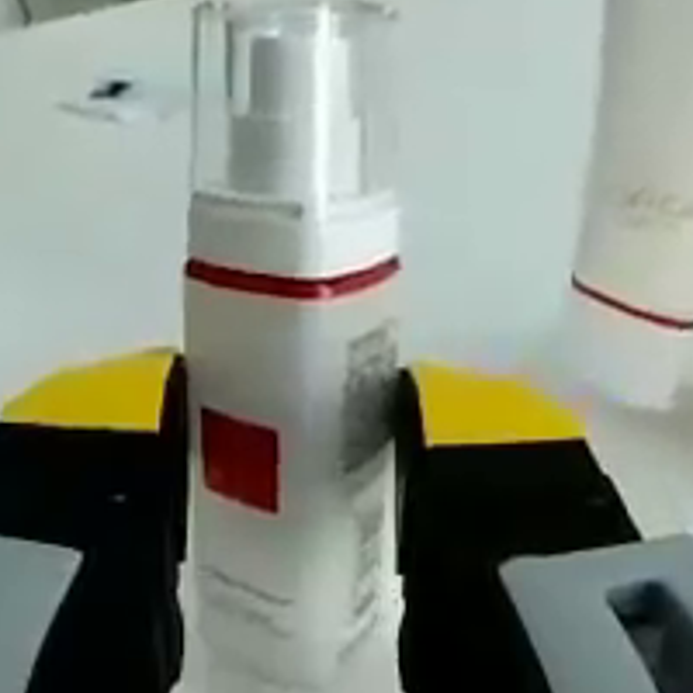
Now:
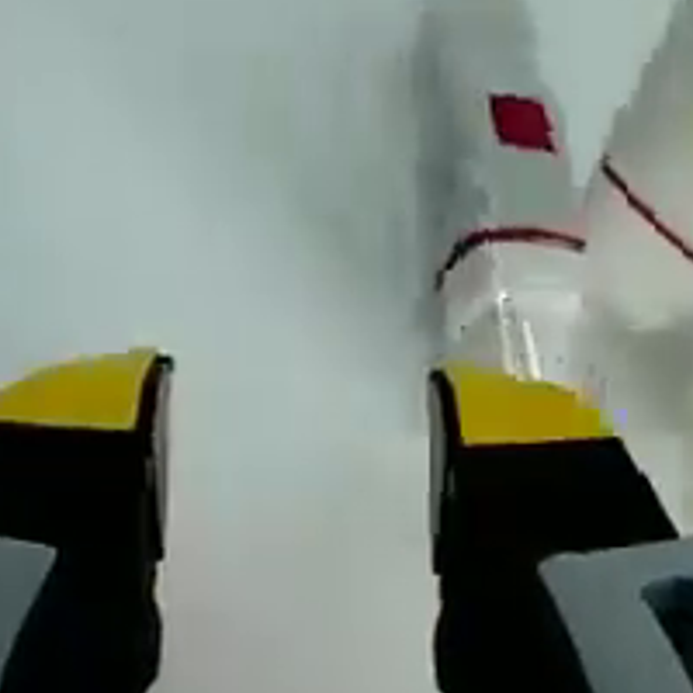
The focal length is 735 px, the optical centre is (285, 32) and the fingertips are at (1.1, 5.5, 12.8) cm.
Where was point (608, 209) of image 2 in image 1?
[589, 318]
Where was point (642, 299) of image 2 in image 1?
[647, 385]
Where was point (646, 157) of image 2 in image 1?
[602, 260]
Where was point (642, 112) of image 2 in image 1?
[588, 231]
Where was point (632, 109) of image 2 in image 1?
[584, 235]
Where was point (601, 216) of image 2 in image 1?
[586, 327]
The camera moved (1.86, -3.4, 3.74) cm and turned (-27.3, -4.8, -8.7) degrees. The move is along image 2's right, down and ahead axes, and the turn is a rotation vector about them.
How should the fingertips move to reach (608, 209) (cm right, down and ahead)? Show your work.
In image 1: (589, 318)
Lens distortion: too large to triangulate
Depth by eye: about 14.8 cm
Right of the camera: about 7.1 cm
Down from the camera: about 3.9 cm
Offset = (right, down, depth) - fingertips = (7.1, 3.9, 14.8) - (1.1, 5.5, 12.8) = (6.0, -1.6, 2.0) cm
Would closing now pinch that exact spot? no
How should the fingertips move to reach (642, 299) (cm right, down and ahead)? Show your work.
In image 1: (647, 385)
Lens distortion: too large to triangulate
Depth by eye: about 14.6 cm
Right of the camera: about 8.2 cm
Down from the camera: about 6.1 cm
Offset = (right, down, depth) - fingertips = (8.2, 6.1, 14.6) - (1.1, 5.5, 12.8) = (7.1, 0.6, 1.8) cm
Would closing now pinch that exact spot? no
